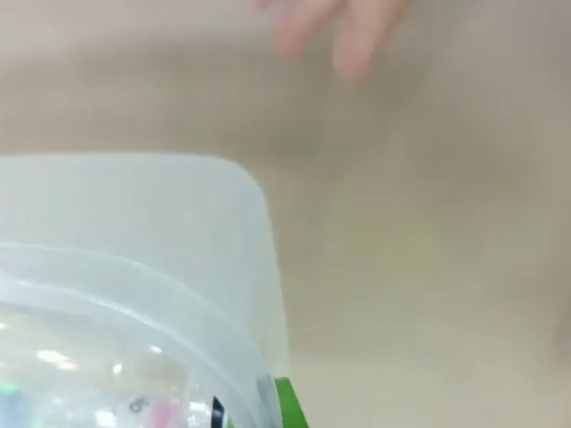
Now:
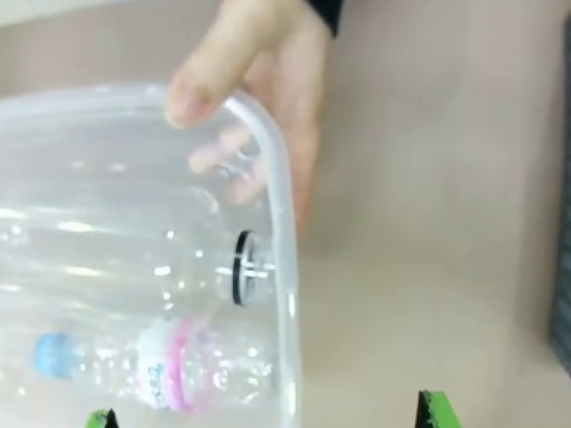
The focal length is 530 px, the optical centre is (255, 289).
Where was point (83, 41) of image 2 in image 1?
out of view
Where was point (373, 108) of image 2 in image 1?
out of view
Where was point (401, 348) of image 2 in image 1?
[483, 151]
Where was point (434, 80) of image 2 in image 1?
out of view
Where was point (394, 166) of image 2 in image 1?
out of view
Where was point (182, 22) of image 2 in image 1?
out of view
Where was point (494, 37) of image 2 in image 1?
out of view
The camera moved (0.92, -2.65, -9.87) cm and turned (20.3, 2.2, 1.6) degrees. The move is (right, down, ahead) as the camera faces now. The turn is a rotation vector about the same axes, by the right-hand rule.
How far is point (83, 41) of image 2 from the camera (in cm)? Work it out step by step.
In image 1: out of view, so can't triangulate
Estimated depth ~ 40.4 cm
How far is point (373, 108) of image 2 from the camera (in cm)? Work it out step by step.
In image 1: out of view, so can't triangulate
Estimated depth ~ 37.2 cm
